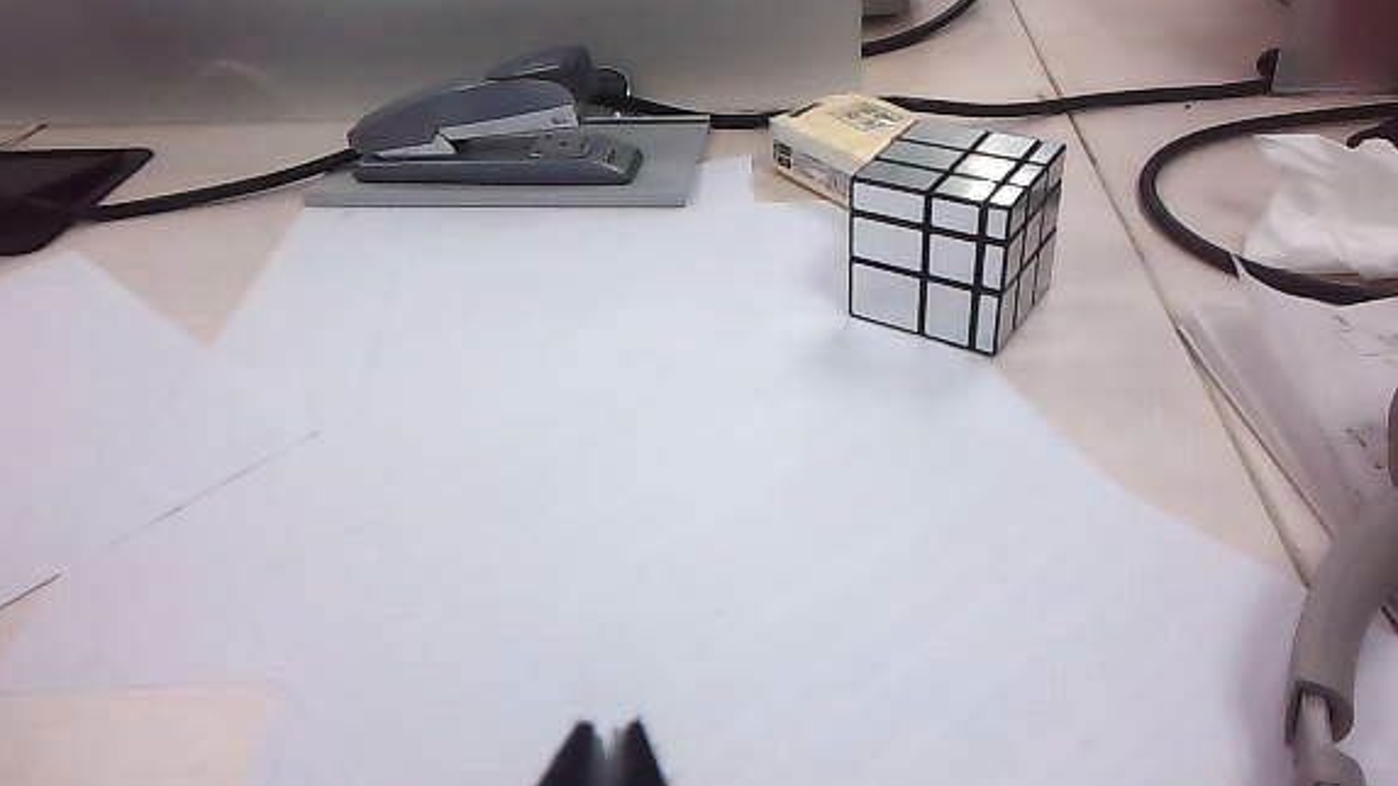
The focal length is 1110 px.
estimated width of the mirrored cube located at (952, 225): 3.1 in
the mirrored cube located at (952, 225) camera distance: 14.4 in
